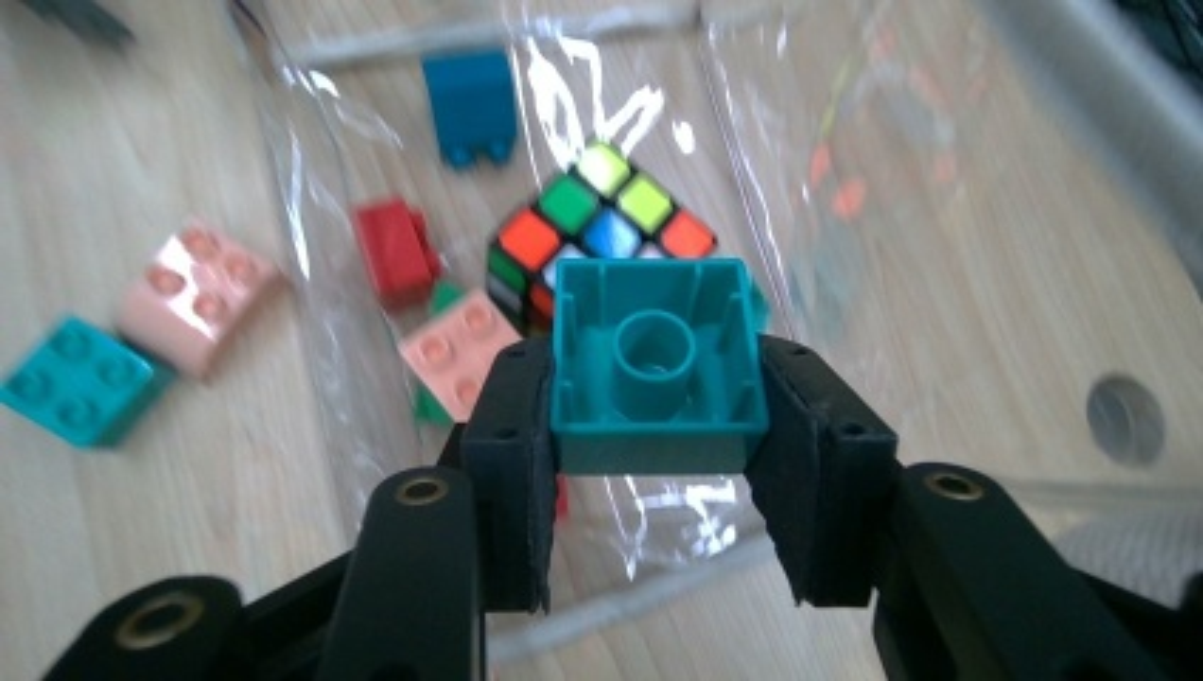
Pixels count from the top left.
With x growing to the right, is centre_x minus the red brick at (395, 253)'s x less than zero?
=> No
Which of the two gets the larger horizontal pixel coordinate, the red brick at (395, 253) or the colour cube at (602, 214)?
=> The colour cube
